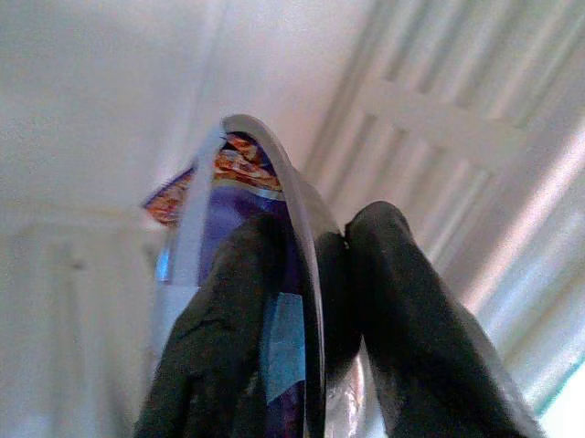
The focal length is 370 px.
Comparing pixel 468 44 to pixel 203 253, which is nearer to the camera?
pixel 203 253

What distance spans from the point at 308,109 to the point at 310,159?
0.047 meters

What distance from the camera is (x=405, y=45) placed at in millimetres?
271

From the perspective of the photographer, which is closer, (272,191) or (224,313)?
(224,313)

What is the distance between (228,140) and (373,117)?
191mm

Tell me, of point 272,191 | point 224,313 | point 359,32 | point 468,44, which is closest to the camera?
point 224,313

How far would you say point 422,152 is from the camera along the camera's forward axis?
0.836 feet

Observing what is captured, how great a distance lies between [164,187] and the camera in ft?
0.673

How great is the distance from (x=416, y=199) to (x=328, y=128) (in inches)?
4.37

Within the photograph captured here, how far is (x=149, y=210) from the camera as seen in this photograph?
0.698ft

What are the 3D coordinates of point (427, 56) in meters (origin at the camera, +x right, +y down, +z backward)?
(0.096, -0.112, -0.257)

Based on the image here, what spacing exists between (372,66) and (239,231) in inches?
10.07

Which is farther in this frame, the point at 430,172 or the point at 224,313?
the point at 430,172

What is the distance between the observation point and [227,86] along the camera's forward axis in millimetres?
264

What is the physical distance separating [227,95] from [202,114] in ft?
0.075

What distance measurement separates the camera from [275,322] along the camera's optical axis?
7.6 cm

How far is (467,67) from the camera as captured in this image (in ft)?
0.768

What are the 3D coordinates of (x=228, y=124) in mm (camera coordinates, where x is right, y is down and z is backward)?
(-22, -31, -127)

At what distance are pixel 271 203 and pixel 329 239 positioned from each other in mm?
39

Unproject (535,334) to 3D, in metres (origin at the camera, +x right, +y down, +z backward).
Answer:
(0.128, 0.062, -0.190)

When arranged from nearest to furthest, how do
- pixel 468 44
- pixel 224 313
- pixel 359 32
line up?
pixel 224 313
pixel 468 44
pixel 359 32

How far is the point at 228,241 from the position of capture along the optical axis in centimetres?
7.9

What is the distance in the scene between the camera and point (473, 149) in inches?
8.96
